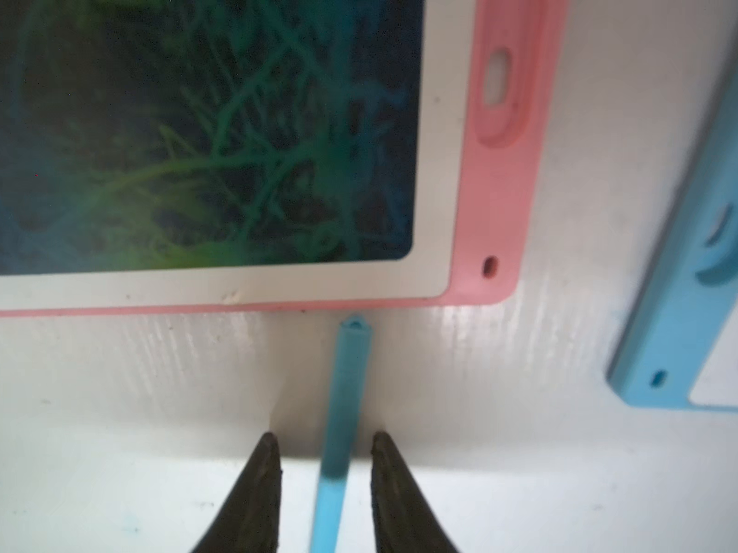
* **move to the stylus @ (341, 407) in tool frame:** 0.4 centimeters right, 1.7 centimeters up, 0.0 centimeters back.
